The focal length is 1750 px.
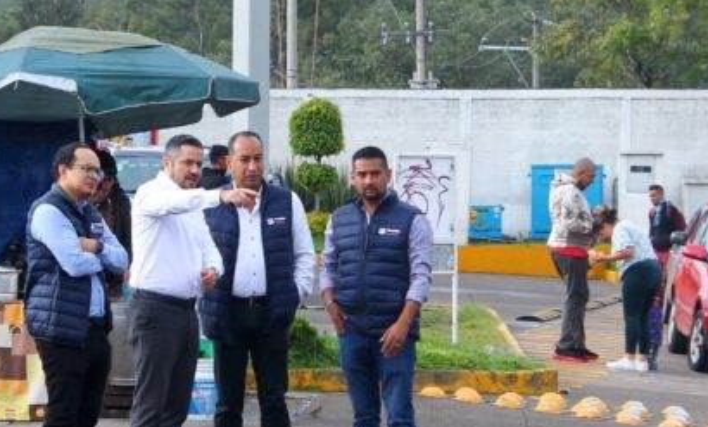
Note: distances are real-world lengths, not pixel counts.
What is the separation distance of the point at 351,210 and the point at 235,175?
2.12 ft

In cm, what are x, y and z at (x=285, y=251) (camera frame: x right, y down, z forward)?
(-37, 21, 945)

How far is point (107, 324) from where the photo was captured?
8.69 m

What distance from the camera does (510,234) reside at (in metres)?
37.6

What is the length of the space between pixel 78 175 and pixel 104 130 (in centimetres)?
881

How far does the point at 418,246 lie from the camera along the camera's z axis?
9.11 m

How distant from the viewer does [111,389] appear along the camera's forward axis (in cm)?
1264

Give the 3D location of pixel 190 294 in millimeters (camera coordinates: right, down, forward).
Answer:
(-837, 417, 8962)

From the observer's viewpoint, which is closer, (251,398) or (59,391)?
(59,391)

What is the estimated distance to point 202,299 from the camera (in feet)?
30.8

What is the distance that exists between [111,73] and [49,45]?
71 cm

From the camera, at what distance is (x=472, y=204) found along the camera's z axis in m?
37.5

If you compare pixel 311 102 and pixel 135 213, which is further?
pixel 311 102

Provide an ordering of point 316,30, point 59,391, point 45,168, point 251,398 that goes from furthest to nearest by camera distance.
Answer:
point 316,30, point 45,168, point 251,398, point 59,391

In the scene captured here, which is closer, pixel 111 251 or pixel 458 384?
pixel 111 251

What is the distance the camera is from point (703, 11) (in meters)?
42.6

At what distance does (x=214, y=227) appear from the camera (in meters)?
9.37

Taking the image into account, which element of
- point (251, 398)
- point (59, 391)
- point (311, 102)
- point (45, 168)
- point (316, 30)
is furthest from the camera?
point (316, 30)

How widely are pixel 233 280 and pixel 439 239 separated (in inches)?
318

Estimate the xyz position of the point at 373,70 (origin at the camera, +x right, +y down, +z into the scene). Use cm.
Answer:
(70, -511, 6251)

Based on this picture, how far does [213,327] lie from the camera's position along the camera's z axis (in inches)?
369

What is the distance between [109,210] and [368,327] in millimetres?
5578

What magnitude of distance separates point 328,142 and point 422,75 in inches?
494
